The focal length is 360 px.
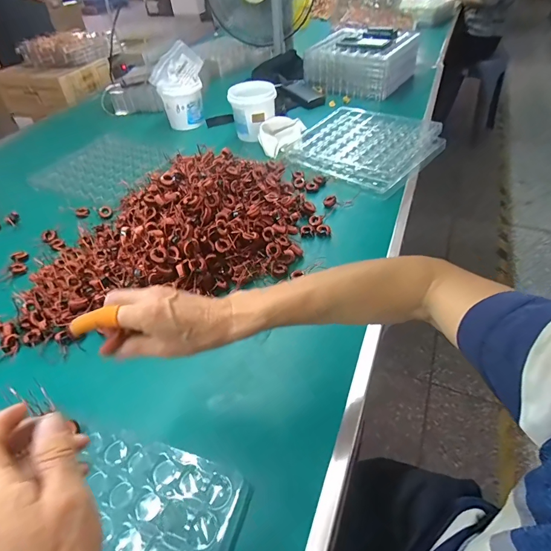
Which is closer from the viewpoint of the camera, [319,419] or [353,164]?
[319,419]

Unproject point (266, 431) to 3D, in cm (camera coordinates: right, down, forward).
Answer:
(-1.2, 20.0, 45.9)

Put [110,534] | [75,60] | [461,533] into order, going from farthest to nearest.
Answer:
[75,60]
[461,533]
[110,534]

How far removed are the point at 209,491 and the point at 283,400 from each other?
0.450 ft

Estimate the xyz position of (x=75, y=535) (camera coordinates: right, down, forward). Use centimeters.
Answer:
(-11.7, 15.3, 21.0)

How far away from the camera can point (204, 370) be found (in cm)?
47.4

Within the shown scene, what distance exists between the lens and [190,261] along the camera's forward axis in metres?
0.546

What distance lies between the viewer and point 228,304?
0.367 meters

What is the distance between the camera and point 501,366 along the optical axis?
276 mm

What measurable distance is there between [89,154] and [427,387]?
123.7cm

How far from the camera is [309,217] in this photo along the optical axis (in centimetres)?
71.3

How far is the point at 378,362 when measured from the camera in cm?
122.8

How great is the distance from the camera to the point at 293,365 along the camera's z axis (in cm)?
47.7

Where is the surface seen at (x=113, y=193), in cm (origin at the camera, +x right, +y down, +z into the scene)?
(-37.3, -19.1, 82.5)

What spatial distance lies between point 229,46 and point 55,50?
0.683 m

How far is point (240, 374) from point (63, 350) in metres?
0.274

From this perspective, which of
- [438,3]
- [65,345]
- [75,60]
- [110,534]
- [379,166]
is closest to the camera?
[110,534]

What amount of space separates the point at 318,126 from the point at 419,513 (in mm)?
846

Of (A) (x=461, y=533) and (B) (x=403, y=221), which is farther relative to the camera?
(B) (x=403, y=221)

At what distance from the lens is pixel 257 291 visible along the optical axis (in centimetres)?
37.5

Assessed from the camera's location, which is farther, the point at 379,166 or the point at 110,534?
the point at 379,166

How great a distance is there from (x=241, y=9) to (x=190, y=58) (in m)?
0.664

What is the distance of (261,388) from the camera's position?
47.4cm
